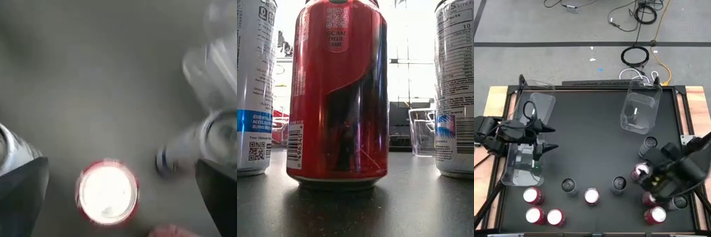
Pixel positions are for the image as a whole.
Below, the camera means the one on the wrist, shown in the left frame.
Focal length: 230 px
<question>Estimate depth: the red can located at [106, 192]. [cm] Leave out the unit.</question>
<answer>21.5</answer>
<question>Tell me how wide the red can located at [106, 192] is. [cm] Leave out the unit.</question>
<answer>6.2</answer>
